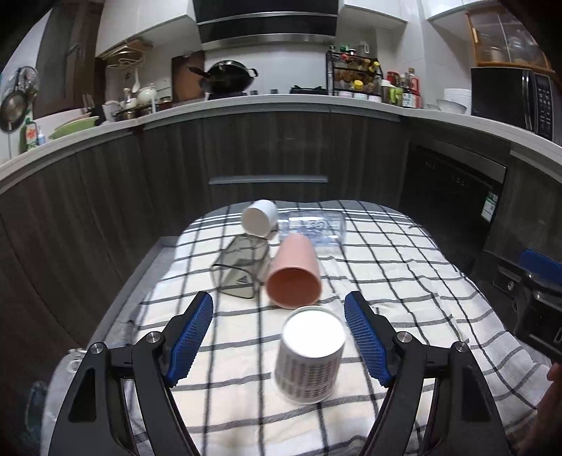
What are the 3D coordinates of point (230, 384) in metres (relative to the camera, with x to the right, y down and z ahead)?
(-0.052, 0.158, 0.190)

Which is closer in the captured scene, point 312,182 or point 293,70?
point 312,182

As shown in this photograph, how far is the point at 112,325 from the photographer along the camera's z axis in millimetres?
712

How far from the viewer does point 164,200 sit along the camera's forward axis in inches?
42.48

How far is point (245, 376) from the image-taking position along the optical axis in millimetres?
200

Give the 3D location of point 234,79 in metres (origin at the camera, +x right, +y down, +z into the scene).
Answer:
(-0.233, -0.851, 0.906)

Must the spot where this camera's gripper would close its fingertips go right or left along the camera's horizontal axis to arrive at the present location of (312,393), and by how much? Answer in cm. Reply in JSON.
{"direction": "right", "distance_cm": 3.1}

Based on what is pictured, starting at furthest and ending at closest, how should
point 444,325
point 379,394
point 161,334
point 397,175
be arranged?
point 397,175
point 444,325
point 379,394
point 161,334

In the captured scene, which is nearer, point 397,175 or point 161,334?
point 161,334

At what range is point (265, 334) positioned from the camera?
0.823 feet

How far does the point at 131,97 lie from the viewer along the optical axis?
105.5 cm

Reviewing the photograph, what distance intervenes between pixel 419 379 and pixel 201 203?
1.16 meters

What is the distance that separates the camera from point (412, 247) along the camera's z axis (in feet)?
1.31

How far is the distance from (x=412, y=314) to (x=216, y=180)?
1.00 metres

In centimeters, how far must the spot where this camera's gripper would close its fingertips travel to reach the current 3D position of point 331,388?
13.2

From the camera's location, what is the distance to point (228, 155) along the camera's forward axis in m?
0.95

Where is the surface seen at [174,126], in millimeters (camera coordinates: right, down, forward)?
(-503, -545, 857)

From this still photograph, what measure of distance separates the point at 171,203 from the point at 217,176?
325 millimetres

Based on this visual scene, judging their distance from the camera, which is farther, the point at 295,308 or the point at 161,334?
the point at 295,308

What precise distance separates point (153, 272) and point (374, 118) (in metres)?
1.39

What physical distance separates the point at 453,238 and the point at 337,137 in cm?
65.9

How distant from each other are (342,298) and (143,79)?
1890mm

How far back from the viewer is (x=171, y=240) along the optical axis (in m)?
1.22

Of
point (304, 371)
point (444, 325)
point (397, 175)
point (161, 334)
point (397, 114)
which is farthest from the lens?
point (397, 175)

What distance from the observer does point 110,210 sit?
2.438ft

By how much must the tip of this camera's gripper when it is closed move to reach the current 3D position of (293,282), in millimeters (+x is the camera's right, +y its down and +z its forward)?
(21, 26, 160)

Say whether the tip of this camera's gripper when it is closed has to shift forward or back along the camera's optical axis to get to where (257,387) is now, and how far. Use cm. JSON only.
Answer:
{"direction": "forward", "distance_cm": 5.7}
